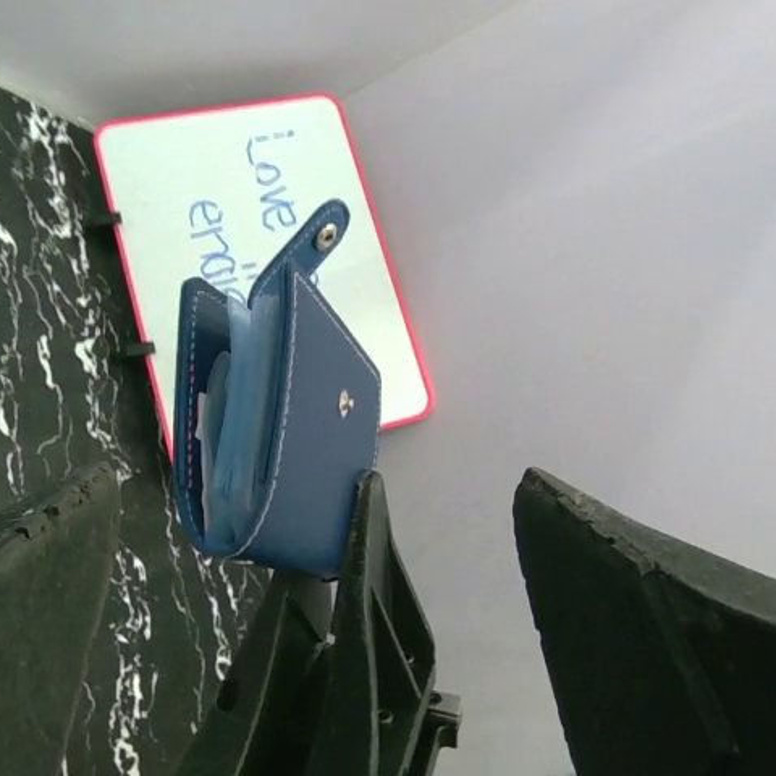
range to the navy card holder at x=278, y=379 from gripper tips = 32 millimeters.
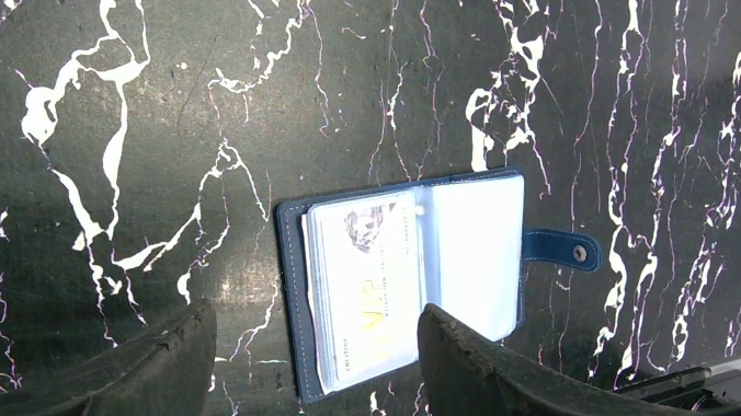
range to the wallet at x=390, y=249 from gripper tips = 101 millimeters.
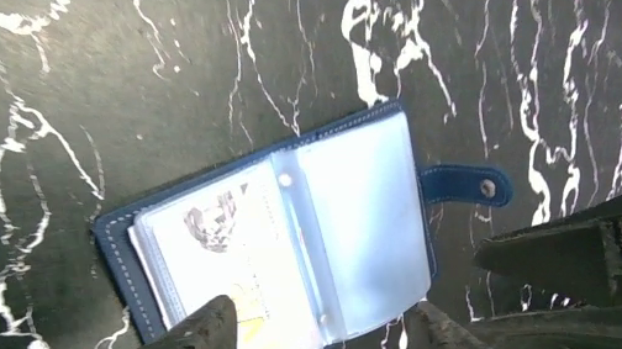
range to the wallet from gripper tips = 84 millimeters.
